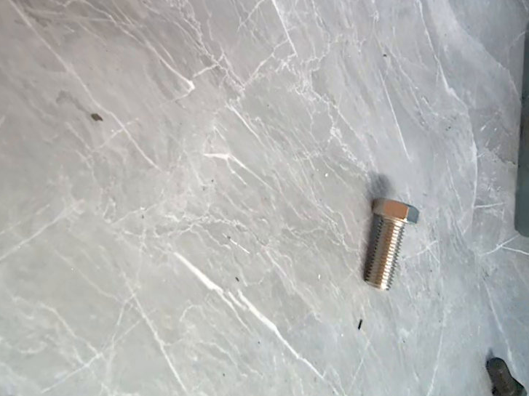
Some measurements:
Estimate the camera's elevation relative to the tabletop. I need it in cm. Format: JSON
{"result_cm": 17.1}

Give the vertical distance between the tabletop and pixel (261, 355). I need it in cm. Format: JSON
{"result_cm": 0.0}

